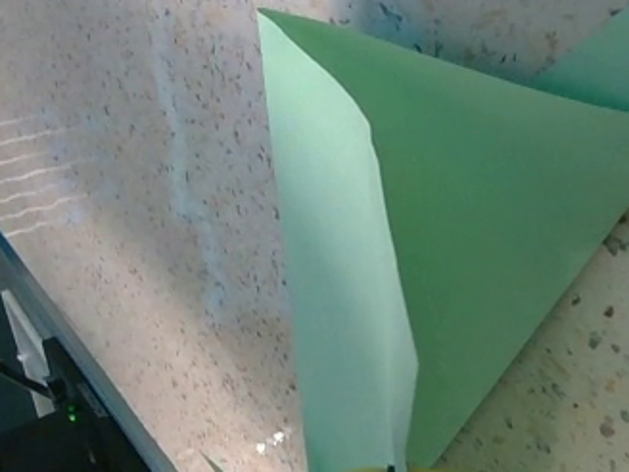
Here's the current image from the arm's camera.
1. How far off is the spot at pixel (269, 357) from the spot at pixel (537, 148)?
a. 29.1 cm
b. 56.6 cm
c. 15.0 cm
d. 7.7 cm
c. 15.0 cm
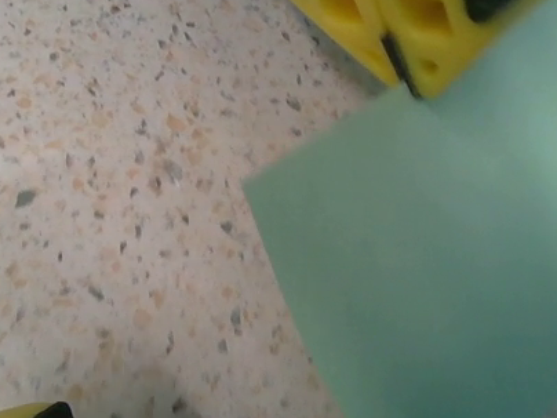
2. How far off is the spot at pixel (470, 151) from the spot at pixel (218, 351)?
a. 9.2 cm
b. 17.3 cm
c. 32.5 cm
a. 9.2 cm
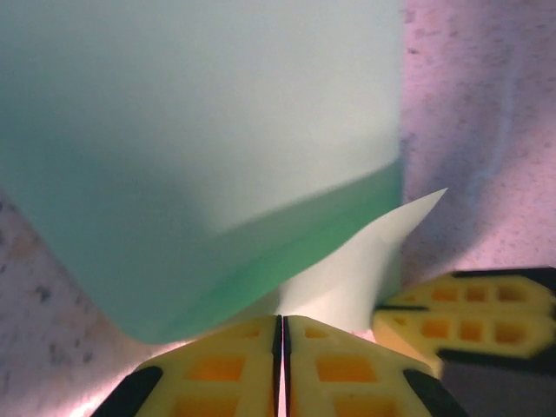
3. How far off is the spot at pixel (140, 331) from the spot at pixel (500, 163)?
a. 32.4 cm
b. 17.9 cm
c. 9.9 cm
b. 17.9 cm
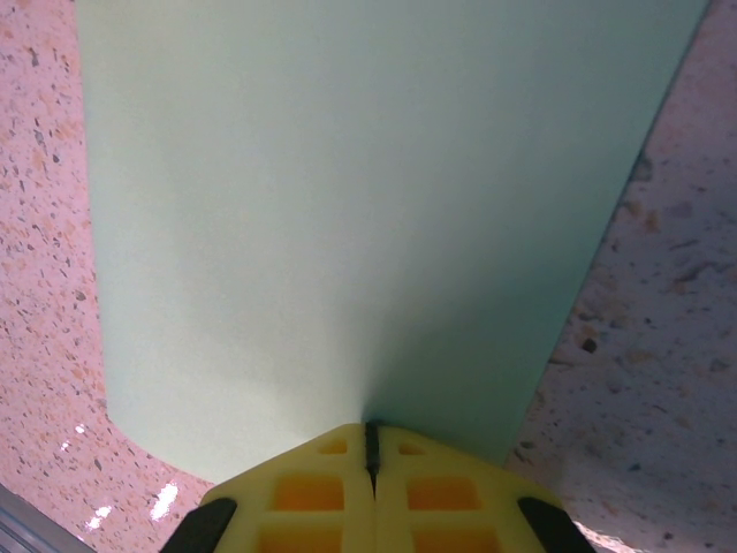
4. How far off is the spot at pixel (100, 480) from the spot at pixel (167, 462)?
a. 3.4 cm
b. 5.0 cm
b. 5.0 cm
